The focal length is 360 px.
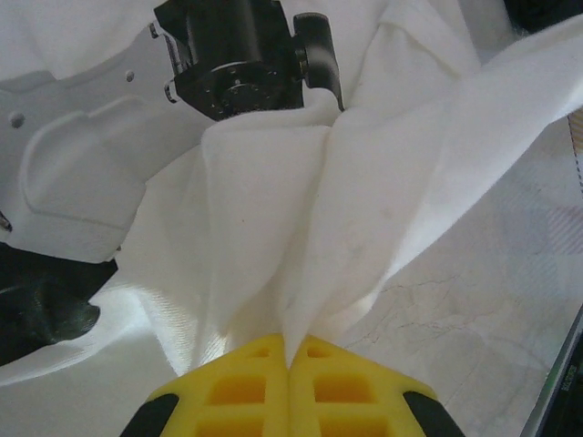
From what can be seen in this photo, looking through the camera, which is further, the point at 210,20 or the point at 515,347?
the point at 515,347

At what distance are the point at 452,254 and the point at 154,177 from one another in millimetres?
213

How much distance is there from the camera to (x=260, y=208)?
12.2 centimetres

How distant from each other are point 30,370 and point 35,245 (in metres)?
0.035

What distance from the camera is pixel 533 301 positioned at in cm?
34.9

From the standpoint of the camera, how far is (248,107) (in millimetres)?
152

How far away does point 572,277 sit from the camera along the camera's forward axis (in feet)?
1.450

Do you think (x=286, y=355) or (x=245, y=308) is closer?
(x=286, y=355)

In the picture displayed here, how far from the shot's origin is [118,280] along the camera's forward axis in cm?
12.0

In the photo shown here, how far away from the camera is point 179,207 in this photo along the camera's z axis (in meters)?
0.134

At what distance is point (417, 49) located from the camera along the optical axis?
247mm

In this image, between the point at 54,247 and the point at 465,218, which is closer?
the point at 54,247

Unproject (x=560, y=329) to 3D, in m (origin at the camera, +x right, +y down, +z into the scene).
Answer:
(0.305, 0.122, 0.394)

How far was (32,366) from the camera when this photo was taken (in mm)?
99

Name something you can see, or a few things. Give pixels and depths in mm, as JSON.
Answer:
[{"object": "fabric", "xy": [301, 208], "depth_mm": 124}]

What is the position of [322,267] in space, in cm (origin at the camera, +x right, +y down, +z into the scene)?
(1.1, 1.5, 11.0)

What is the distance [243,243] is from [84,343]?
0.187 ft

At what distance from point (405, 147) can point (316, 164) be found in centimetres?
3.2
